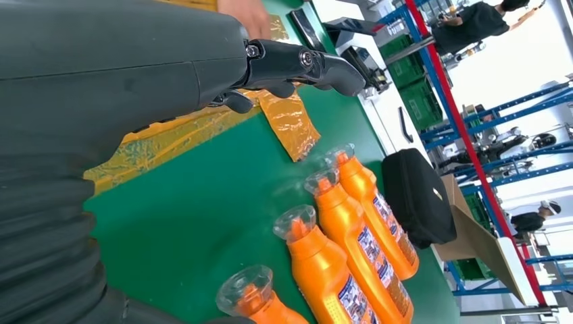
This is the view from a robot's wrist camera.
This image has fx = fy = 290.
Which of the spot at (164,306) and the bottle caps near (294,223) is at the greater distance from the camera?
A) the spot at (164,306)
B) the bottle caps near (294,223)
B
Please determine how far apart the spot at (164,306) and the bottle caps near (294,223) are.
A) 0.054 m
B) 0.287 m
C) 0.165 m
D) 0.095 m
C
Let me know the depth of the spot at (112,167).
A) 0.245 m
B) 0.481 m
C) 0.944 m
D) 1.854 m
A
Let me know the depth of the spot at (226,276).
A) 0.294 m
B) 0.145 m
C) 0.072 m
A
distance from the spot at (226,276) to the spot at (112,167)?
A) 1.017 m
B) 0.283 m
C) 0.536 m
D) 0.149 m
D
